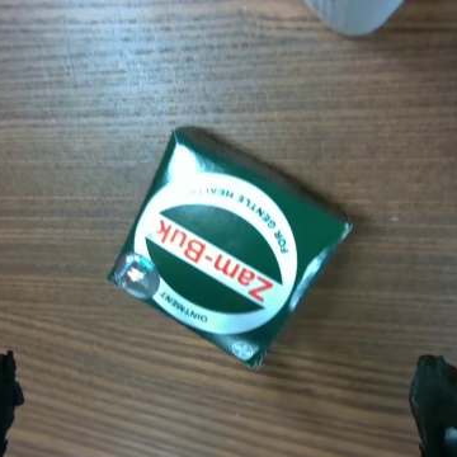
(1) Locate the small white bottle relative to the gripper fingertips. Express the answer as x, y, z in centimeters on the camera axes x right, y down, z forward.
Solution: (4.6, -10.2, 3.6)
